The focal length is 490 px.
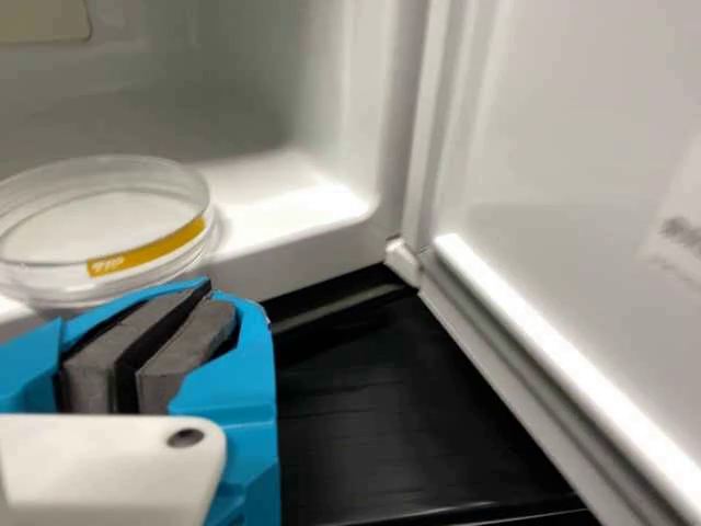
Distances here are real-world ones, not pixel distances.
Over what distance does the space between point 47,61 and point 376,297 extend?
323mm

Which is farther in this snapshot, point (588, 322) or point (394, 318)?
point (394, 318)

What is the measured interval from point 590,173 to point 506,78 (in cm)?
5.0

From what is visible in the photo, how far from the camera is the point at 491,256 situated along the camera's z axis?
0.214 m

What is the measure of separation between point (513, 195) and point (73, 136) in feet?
1.009

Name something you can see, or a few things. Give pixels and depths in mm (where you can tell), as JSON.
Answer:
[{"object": "open incubator", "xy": [284, 203], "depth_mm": 276}, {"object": "clear petri dish", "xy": [105, 225]}]

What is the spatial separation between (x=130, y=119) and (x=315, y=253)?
0.694ft

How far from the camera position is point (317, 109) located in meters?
0.297

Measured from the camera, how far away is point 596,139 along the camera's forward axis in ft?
0.477

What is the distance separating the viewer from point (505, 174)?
19.2 cm

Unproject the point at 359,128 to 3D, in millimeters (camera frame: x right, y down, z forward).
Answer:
(7, -69, 260)

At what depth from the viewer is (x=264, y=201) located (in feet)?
0.911

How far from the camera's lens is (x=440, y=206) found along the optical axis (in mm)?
239

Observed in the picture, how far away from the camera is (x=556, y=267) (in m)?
0.175

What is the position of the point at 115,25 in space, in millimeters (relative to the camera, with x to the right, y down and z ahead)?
(-186, -189, 400)

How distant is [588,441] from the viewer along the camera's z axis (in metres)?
0.174

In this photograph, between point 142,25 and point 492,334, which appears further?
point 142,25
